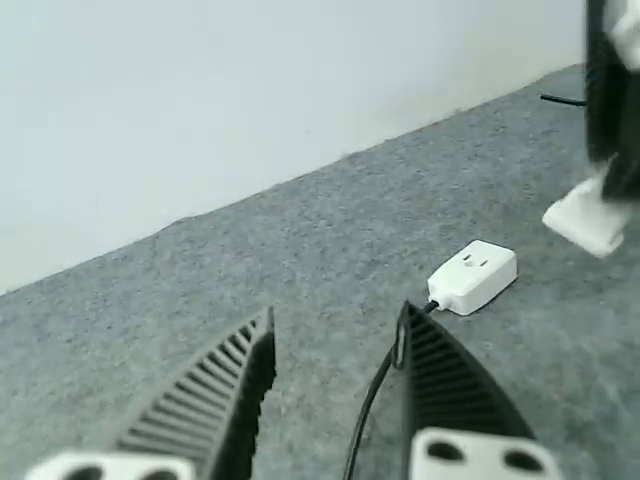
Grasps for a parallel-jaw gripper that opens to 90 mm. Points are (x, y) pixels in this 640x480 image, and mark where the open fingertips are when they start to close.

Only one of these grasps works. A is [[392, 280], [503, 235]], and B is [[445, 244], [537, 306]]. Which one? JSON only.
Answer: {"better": "B", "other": "slips"}

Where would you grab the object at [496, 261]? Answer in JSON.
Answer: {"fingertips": [[418, 313], [530, 255]]}

